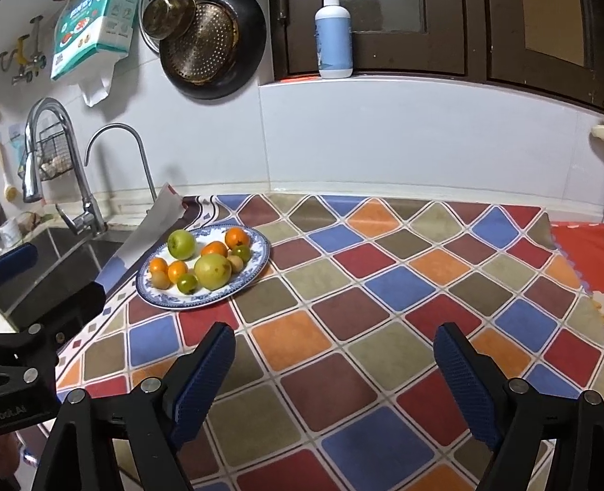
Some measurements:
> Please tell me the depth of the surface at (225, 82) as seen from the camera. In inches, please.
Roughly 17.6 inches.
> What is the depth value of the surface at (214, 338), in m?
Roughly 0.101 meters.
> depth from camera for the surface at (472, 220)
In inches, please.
Roughly 17.2 inches.
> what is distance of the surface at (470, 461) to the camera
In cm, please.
Roughly 15.7 centimeters.
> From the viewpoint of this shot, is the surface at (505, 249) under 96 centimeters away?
Yep.
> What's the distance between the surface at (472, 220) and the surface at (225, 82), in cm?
Roughly 49.3 centimeters.
